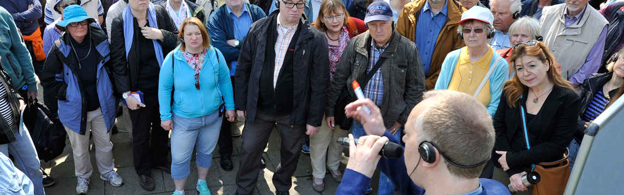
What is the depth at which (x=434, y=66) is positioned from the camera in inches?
207

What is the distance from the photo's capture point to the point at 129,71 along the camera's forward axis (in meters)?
4.66

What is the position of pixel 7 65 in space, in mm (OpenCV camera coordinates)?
(-2676, -289, 4414)

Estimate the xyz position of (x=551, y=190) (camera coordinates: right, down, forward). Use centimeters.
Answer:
(164, 65, 392)

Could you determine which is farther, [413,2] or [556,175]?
[413,2]

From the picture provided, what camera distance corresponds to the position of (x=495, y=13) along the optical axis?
5.39 meters

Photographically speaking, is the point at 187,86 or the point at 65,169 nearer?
the point at 187,86

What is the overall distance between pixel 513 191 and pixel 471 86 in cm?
86

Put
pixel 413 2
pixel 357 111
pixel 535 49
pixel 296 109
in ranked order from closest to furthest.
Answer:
pixel 357 111
pixel 535 49
pixel 296 109
pixel 413 2

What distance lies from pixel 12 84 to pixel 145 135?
4.09ft

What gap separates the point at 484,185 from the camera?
226cm

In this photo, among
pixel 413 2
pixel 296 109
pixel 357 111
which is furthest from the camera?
pixel 413 2

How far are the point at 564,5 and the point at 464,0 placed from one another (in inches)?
35.4

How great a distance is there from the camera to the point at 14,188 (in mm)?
2734

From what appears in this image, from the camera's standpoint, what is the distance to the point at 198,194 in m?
4.90

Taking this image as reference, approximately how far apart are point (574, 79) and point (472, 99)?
146 inches

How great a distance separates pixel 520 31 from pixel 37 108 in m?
4.23

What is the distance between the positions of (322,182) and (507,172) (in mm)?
1684

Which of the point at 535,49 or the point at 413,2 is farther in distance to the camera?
the point at 413,2

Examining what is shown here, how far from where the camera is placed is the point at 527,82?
3887 millimetres

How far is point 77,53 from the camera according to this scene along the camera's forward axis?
4377mm

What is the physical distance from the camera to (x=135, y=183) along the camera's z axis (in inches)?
197

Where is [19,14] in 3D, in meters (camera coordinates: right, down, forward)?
(-3.30, -0.94, 5.68)
